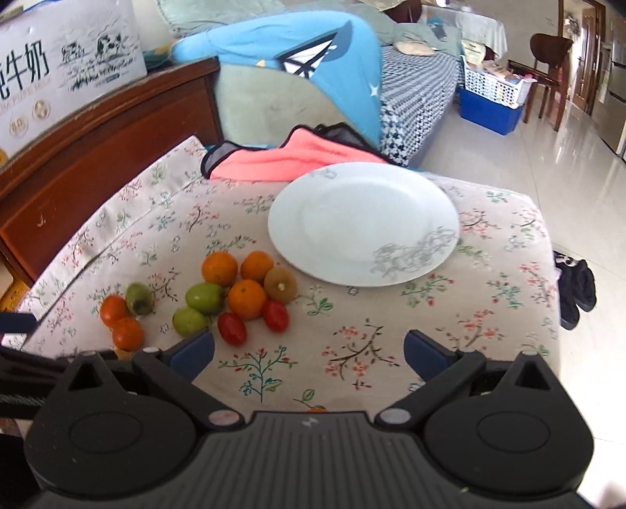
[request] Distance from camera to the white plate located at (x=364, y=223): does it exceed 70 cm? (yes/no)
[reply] no
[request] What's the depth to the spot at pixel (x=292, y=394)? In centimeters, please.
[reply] 19.1
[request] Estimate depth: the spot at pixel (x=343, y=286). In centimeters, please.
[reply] 25.3
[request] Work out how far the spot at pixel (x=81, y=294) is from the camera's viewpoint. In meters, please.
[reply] 0.274
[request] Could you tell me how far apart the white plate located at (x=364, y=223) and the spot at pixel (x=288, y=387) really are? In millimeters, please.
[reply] 186
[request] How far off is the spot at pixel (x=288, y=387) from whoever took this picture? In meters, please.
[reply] 0.195
